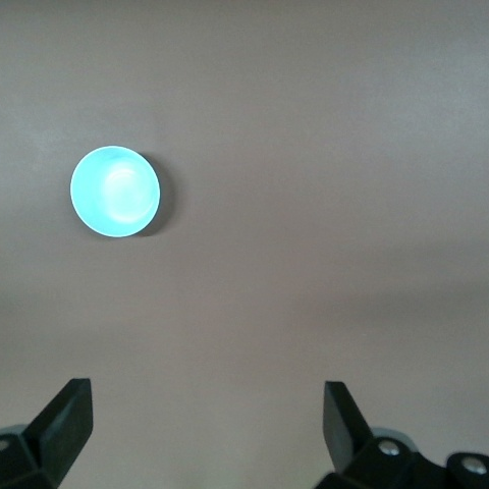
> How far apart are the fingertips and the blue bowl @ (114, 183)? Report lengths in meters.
0.450 meters
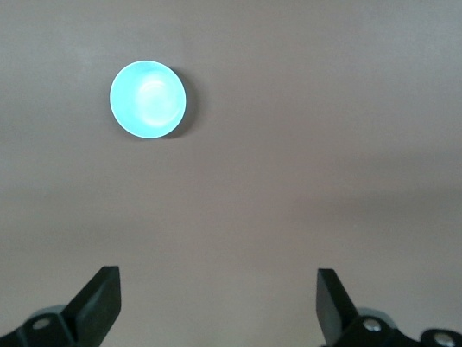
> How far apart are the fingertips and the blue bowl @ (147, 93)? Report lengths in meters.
0.448 meters
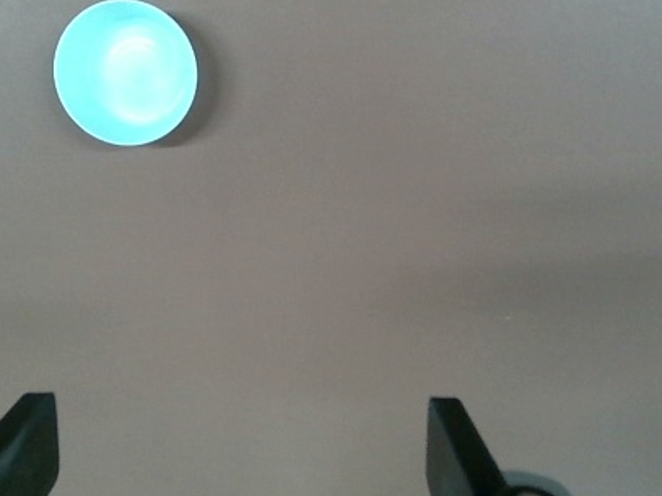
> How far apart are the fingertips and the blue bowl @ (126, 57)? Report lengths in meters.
0.445 meters
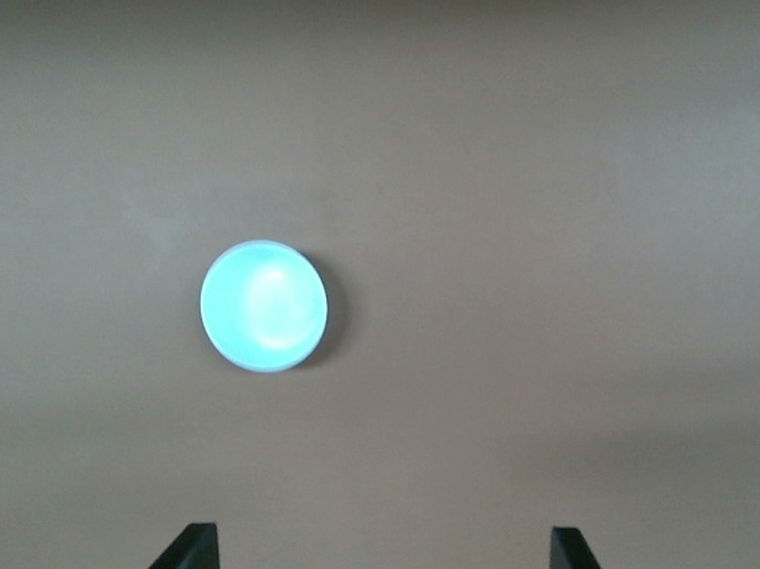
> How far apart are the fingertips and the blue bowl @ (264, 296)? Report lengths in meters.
0.438 meters
